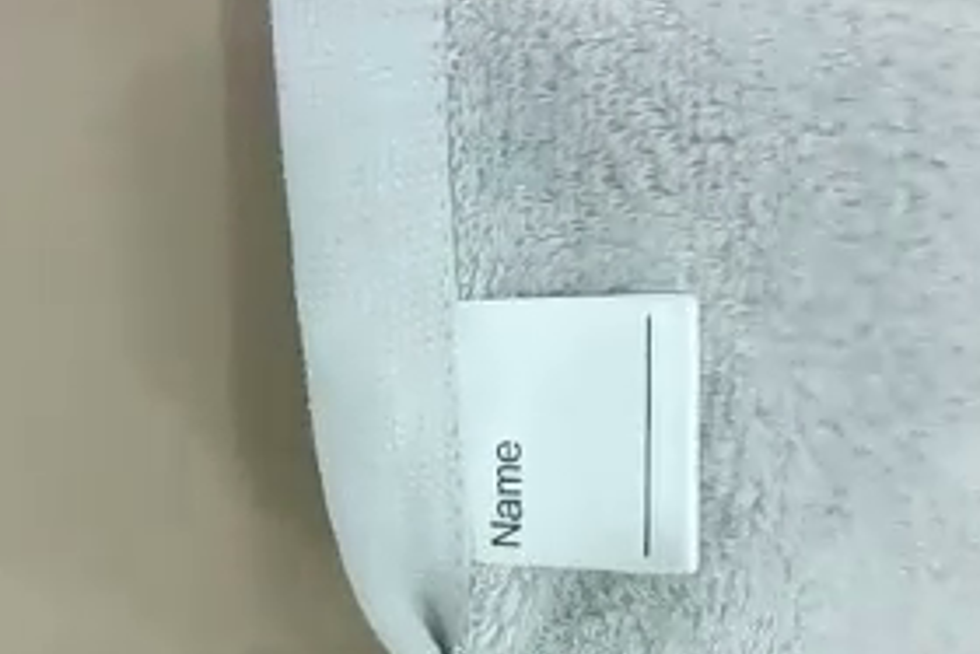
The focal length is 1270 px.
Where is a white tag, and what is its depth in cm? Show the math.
Pixel: (579, 389)
Endpoints: (577, 299), (577, 568)
Size in pixels = 568 - 299 = 269 px
Physical size ≈ 3.1 cm
Depth = focal length * physical size / size in pixels = 1270 * 3.1 / 269 = 14.6 cm
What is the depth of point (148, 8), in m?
0.127
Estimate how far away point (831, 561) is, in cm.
16.1
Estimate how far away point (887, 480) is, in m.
0.158
